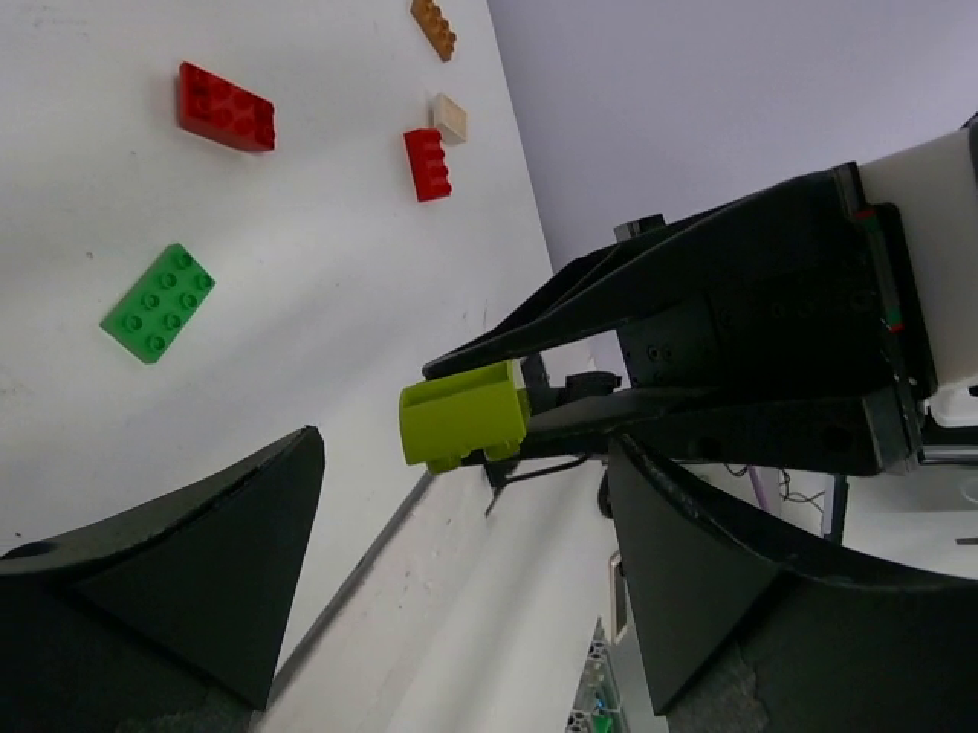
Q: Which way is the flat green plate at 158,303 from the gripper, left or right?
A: left
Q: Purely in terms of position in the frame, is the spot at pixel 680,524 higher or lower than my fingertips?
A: lower
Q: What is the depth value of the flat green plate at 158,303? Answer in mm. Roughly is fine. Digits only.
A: 321
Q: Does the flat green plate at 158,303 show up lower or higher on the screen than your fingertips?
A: higher
